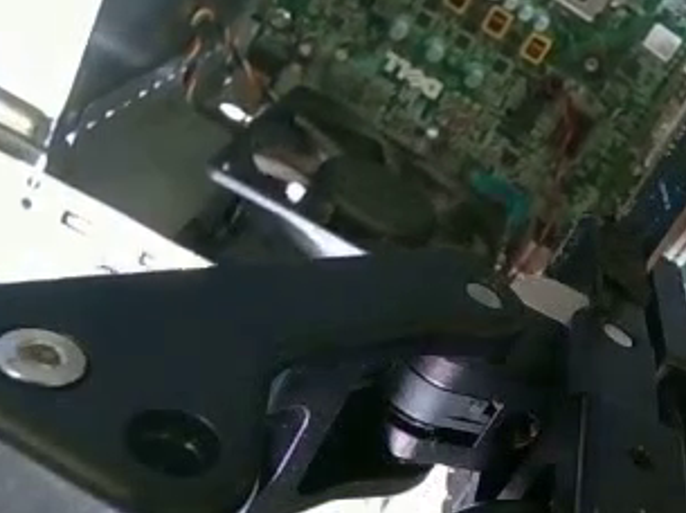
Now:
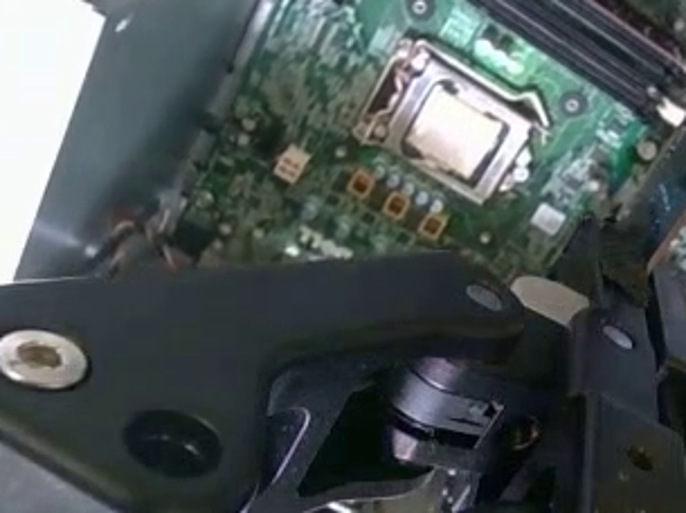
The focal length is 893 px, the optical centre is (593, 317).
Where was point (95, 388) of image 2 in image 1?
on the gripper
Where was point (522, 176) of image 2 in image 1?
out of view
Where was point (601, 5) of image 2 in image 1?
out of view
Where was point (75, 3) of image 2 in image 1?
out of view
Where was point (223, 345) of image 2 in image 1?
on the gripper
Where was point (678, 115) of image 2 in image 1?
out of view
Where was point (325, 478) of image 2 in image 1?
on the gripper
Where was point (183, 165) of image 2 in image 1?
out of view
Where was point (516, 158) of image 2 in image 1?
out of view
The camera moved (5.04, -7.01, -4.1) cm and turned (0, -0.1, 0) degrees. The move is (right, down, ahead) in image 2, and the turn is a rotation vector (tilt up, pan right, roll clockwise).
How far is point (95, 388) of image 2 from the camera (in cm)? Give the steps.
In image 1: it moves with the camera, so can't triangulate
Depth ≈ 6.8 cm
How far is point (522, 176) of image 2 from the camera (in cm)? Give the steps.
In image 1: out of view, so can't triangulate
Depth ≈ 40.1 cm
